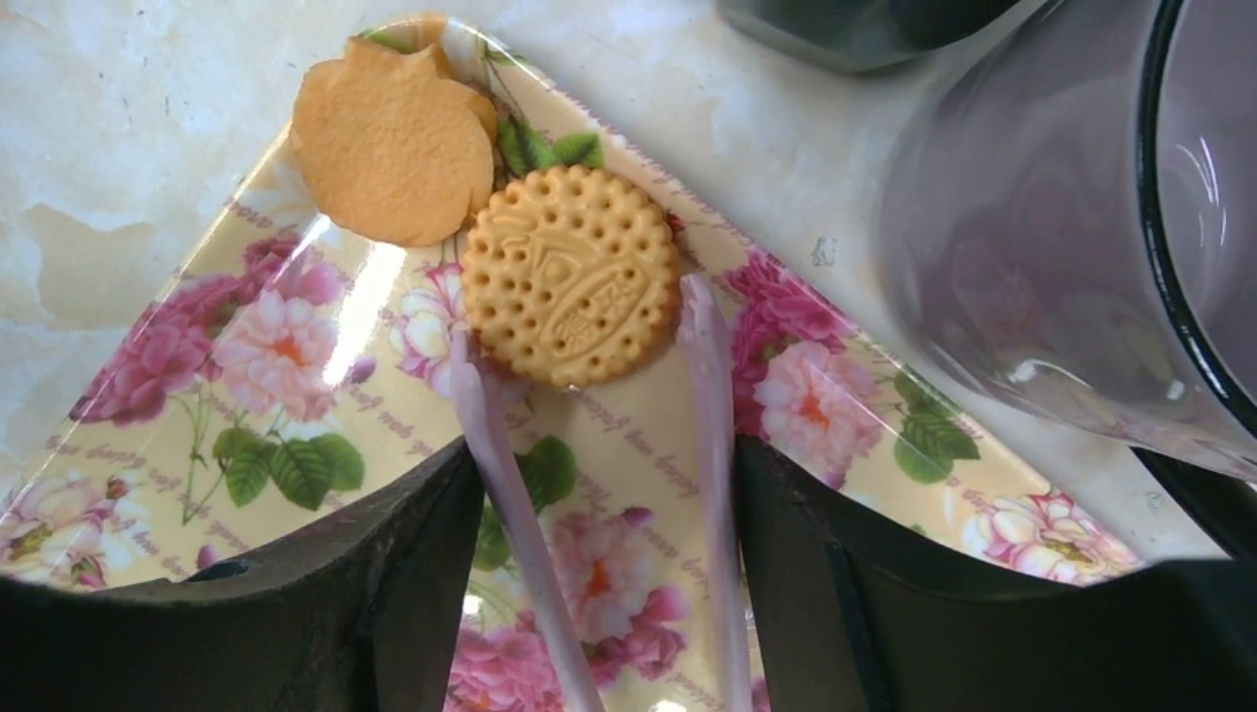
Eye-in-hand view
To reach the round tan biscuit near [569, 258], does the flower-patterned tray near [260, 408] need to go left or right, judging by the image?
right
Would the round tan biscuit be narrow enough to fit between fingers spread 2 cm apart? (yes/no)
no
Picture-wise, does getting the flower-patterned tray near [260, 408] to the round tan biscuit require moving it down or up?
up
